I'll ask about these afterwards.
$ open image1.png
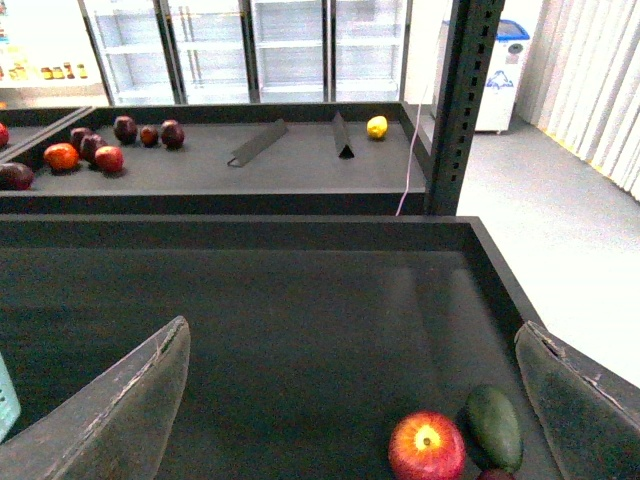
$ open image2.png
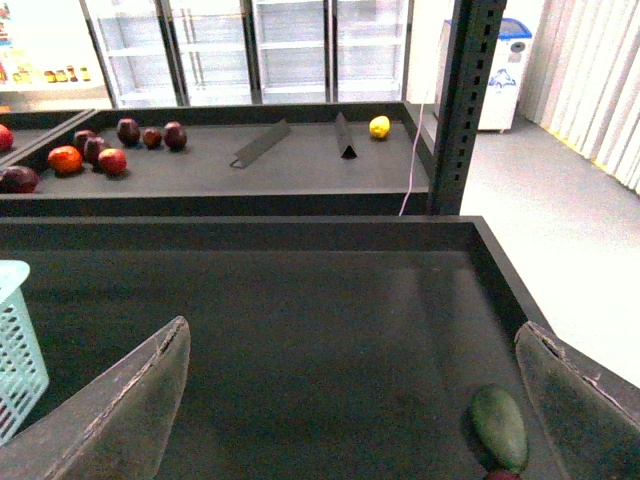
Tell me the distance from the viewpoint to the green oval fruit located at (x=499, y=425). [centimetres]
44.1cm.
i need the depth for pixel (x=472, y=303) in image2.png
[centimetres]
67.7cm.
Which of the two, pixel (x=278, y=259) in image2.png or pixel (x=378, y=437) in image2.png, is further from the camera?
Pixel (x=278, y=259) in image2.png.
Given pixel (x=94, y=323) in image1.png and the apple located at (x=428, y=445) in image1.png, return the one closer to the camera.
The apple located at (x=428, y=445) in image1.png.
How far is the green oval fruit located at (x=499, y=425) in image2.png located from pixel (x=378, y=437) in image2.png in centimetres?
13.8cm.
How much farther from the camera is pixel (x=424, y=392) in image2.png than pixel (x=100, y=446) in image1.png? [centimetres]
46.3cm.
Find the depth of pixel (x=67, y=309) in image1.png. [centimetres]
66.7cm.
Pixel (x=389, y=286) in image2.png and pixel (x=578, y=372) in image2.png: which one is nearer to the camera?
Pixel (x=578, y=372) in image2.png.
